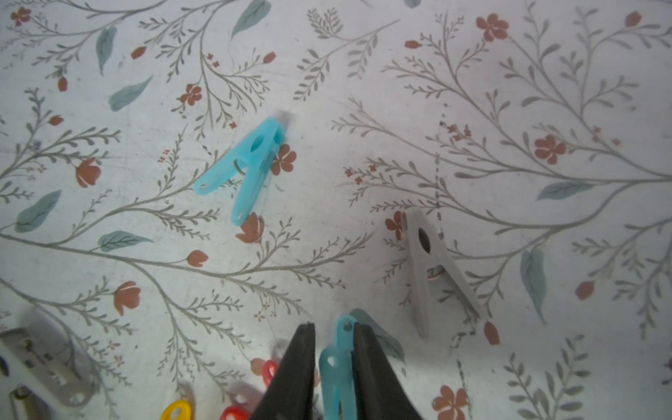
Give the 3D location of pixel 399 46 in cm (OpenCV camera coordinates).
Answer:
(4.1, -9.1, 14.4)

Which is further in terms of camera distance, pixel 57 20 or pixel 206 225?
pixel 57 20

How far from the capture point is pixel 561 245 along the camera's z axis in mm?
119

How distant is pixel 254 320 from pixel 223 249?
0.039m

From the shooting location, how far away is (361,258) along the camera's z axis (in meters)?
0.124

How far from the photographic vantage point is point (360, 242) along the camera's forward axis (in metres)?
0.125

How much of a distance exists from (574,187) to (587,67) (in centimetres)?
6.8

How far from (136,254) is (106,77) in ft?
0.362

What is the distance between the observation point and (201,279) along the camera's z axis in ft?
0.415

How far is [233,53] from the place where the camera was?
14.9cm

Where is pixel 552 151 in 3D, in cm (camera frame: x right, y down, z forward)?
(12.0, -2.8, 12.8)

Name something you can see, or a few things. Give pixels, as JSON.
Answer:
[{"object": "teal clothespin", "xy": [336, 371]}]

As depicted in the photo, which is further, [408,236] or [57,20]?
[57,20]

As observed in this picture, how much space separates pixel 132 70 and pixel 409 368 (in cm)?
23.0

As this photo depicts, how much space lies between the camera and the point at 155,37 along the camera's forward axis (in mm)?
154

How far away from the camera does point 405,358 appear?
11.5 centimetres

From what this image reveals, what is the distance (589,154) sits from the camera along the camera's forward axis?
126 mm
